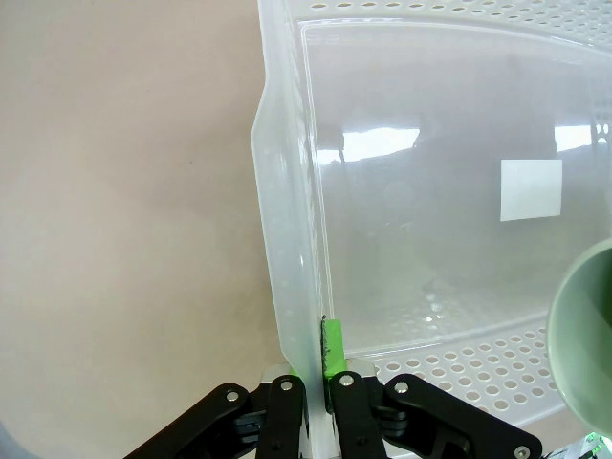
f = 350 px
Quick one: depth of pixel x=38, y=56, in cm? Roughly is fine.
Its depth is about 17 cm.
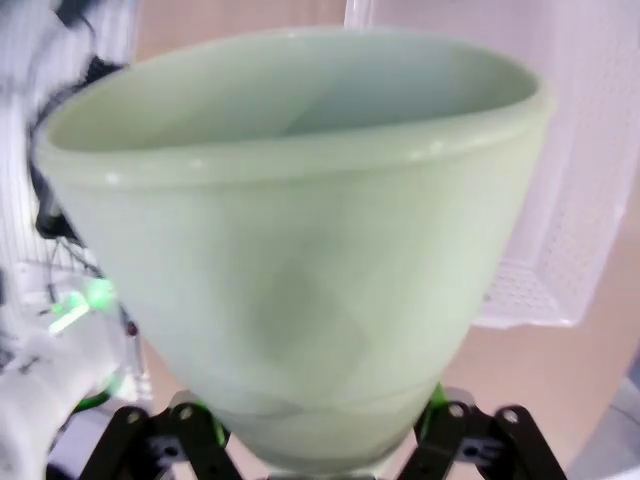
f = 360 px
Quick one: depth of pixel x=479, y=336, in cm? Roughly is fine.
Its depth is about 32 cm.
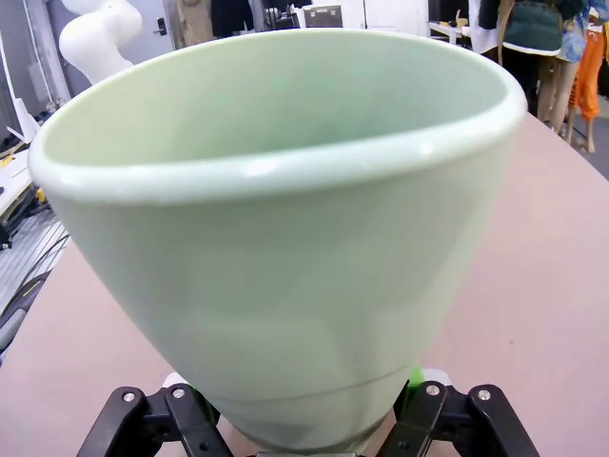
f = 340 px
Quick one: depth of pixel x=517, y=327, in cm? Roughly is fine.
Its depth is about 18 cm.
